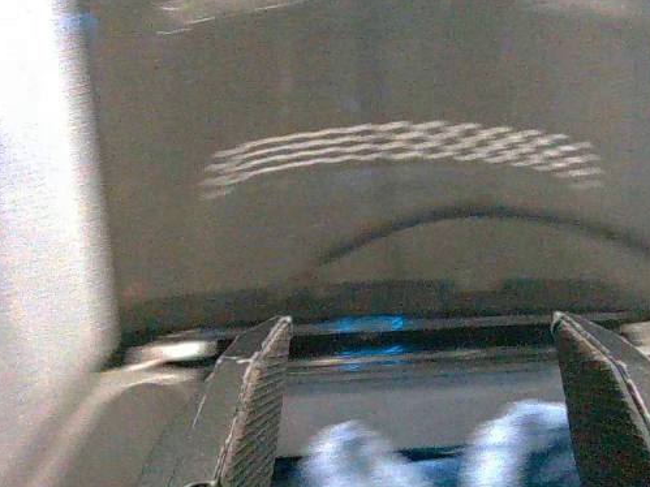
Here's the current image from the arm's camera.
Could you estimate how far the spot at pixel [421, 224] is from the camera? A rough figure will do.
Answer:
Relative to the camera, the spot at pixel [421, 224] sits at a depth of 42 cm.
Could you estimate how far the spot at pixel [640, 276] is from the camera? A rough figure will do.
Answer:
Relative to the camera, the spot at pixel [640, 276] sits at a depth of 42 cm.
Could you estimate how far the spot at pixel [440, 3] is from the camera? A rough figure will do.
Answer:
Relative to the camera, the spot at pixel [440, 3] sits at a depth of 39 cm.
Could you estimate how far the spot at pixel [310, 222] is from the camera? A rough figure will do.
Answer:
Relative to the camera, the spot at pixel [310, 222] sits at a depth of 41 cm.
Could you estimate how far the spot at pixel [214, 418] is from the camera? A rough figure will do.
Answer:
Relative to the camera, the spot at pixel [214, 418] sits at a depth of 8 cm.
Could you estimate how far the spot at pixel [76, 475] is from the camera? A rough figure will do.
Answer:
Relative to the camera, the spot at pixel [76, 475] sits at a depth of 35 cm.
